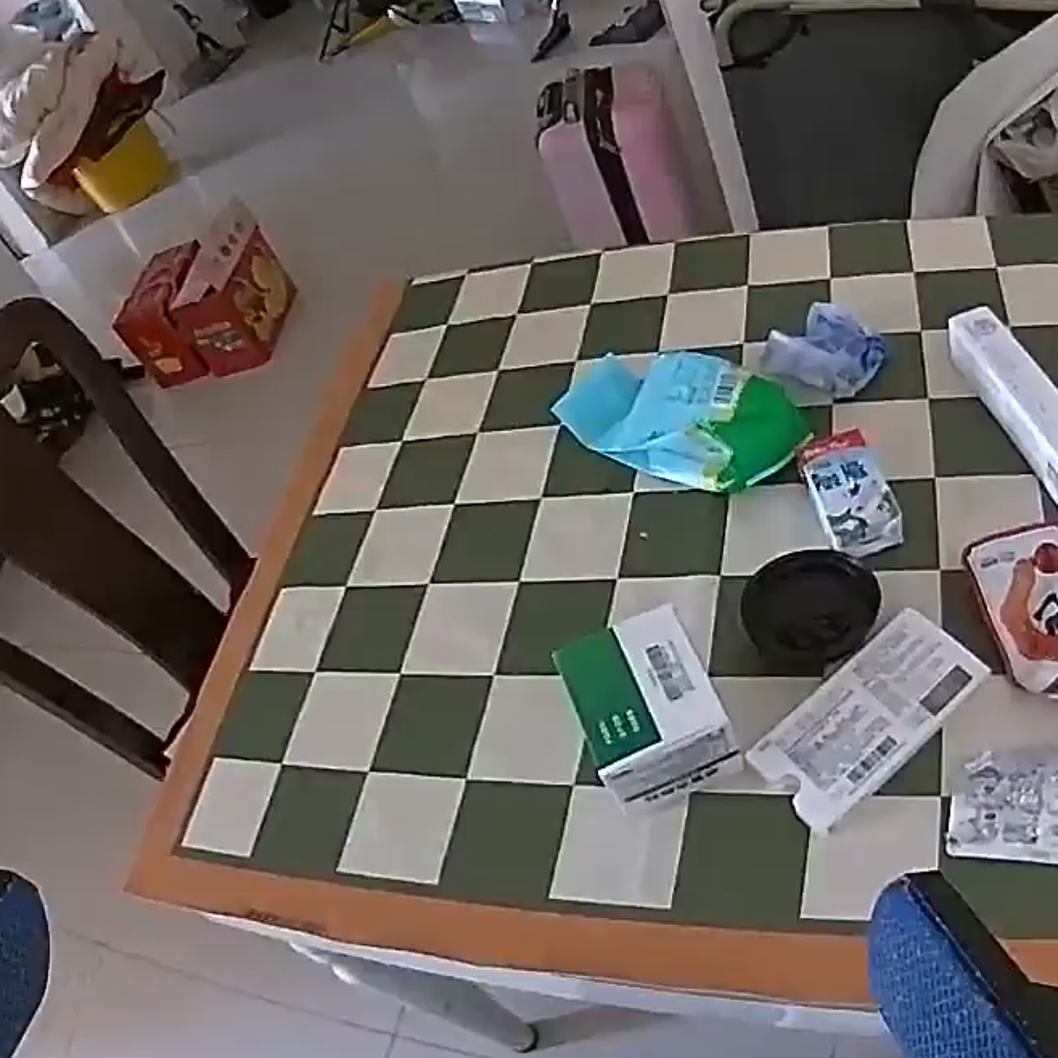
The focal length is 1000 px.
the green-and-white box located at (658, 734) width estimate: 7.6 cm
